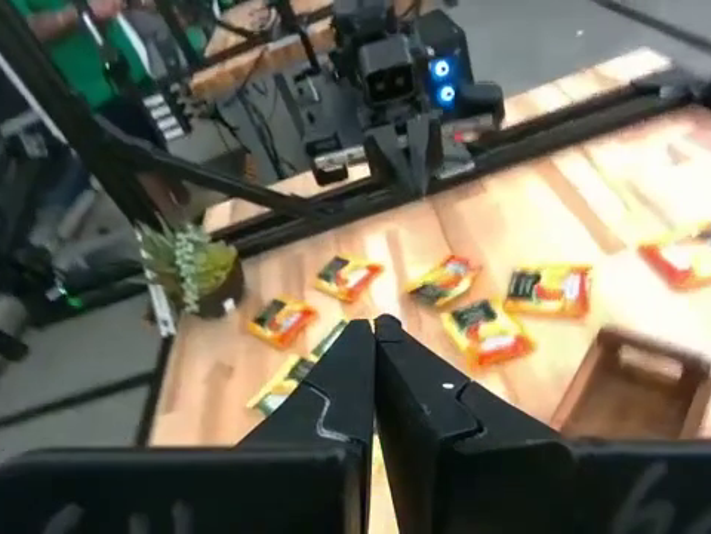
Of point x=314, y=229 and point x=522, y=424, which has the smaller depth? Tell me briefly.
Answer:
Of point x=314, y=229 and point x=522, y=424, nearest the camera position is point x=522, y=424.
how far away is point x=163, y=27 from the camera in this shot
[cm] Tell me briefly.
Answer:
The camera sees point x=163, y=27 at a depth of 165.2cm.
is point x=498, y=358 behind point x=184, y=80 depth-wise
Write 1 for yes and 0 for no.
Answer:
0
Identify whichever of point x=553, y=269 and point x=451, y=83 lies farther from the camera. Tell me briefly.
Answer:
Of point x=553, y=269 and point x=451, y=83, the more distant from the viewpoint is point x=553, y=269.
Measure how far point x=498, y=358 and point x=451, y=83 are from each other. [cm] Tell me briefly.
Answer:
The actual distance between point x=498, y=358 and point x=451, y=83 is close to 25.1cm.
